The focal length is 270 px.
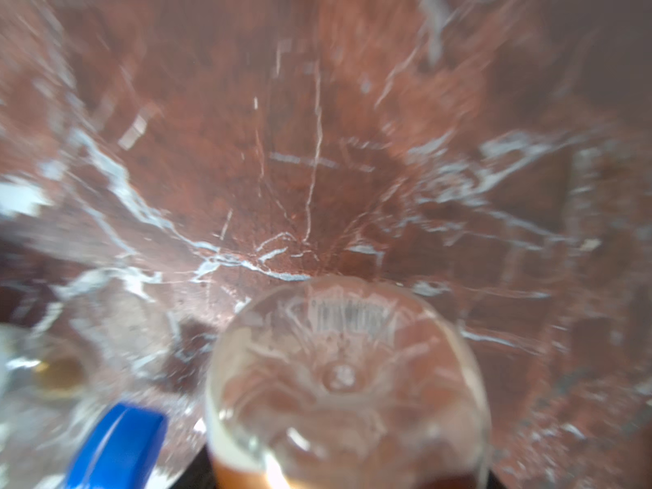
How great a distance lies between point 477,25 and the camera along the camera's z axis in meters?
0.112

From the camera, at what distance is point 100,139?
0.358 ft

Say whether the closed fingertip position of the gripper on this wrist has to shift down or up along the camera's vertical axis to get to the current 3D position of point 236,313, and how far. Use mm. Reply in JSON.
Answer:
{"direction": "up", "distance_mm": 22}

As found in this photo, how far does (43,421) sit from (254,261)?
0.385 ft

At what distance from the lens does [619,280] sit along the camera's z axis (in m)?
0.136

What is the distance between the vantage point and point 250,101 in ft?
0.363

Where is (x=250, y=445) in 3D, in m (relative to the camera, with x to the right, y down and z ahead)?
(-0.020, 0.050, 0.073)

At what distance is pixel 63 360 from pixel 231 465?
0.109m

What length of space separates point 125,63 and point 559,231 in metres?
0.197

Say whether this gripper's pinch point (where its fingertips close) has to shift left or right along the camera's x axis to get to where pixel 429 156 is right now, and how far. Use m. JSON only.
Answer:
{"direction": "right", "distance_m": 0.044}

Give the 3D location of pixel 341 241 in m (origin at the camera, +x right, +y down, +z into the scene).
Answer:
(0.007, -0.001, 0.122)

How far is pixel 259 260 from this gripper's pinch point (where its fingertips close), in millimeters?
60

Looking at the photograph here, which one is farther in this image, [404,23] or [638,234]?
[638,234]

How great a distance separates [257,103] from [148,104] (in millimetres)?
41

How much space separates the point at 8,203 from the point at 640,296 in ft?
0.956

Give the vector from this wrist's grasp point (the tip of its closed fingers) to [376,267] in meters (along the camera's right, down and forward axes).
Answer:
(0.022, -0.041, 0.032)

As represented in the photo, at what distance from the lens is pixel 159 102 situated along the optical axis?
0.108 m

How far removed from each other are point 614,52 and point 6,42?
9.47 inches

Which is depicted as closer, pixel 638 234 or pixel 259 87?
pixel 259 87

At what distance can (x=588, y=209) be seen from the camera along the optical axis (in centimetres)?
12.8

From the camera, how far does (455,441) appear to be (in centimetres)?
6.2

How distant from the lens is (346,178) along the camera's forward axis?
0.118m

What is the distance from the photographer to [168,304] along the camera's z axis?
12.2 centimetres

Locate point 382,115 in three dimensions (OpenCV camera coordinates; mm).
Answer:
(24, -51, 115)
